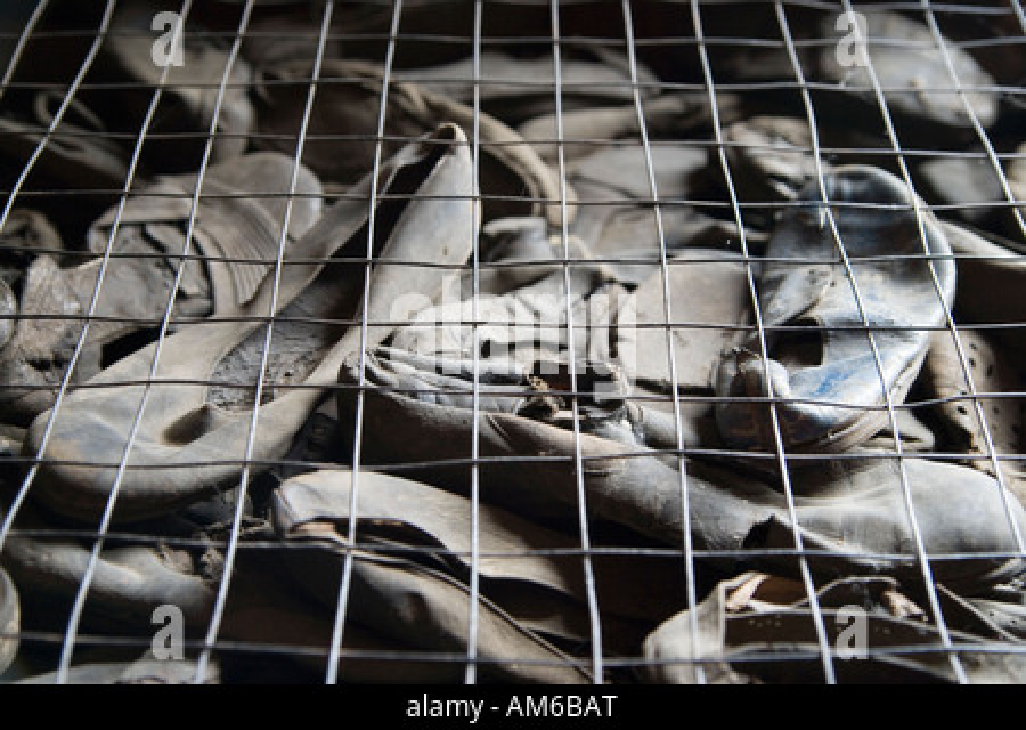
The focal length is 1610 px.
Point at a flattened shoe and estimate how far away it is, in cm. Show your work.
Position in the image: (235, 350)
Endpoints: (53, 509), (468, 181)
Size in the image = √((468 − 53)² + (509 − 181)²) = 529 px
Real size ≈ 23.0 cm
Depth = focal length × real size ÷ size in the image = 1610 × 23.0 ÷ 529 = 70.0 cm
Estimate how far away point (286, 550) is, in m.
0.61
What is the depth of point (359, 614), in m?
0.61
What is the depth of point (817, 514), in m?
0.63
